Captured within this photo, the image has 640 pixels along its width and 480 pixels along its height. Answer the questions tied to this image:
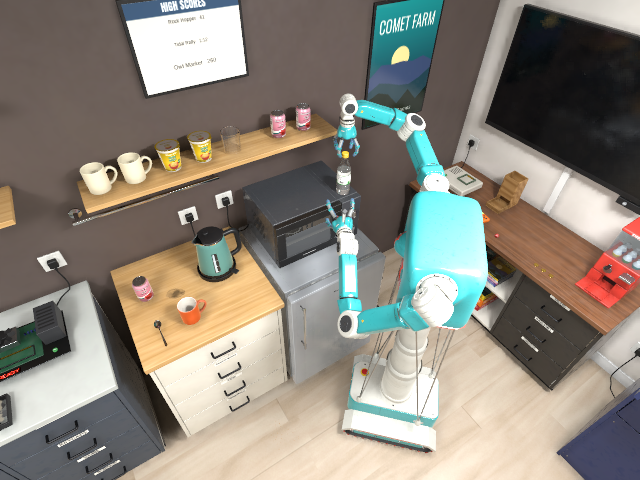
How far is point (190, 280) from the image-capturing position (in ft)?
6.022

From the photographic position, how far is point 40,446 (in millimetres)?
1488

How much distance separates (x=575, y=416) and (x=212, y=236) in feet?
7.404

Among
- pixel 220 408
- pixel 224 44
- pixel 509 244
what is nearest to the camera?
pixel 224 44

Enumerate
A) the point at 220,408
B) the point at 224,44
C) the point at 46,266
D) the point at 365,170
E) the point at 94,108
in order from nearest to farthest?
the point at 94,108 → the point at 224,44 → the point at 46,266 → the point at 220,408 → the point at 365,170

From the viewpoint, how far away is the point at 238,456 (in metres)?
2.092

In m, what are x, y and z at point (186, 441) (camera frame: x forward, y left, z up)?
(2.141, 0.723, -1.091)

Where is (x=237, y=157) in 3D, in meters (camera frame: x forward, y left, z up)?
(1.675, 0.349, 0.349)

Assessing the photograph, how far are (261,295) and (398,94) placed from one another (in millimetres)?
1324

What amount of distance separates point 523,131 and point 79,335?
8.115ft

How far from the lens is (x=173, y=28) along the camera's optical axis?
1.389 m

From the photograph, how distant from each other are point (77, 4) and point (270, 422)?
6.791ft

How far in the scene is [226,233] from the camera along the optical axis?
177.6 centimetres

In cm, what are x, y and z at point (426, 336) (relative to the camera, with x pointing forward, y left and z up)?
(168.9, -45.5, -41.2)

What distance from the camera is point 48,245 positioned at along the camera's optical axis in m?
1.634

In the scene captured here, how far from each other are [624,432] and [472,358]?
871 millimetres

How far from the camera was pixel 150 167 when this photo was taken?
1.551 metres

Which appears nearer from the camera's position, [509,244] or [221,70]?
[221,70]

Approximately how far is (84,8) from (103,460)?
1810 mm

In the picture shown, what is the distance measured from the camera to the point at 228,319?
66.39 inches

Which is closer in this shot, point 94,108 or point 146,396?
point 94,108

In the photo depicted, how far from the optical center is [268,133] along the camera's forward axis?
1.820 m
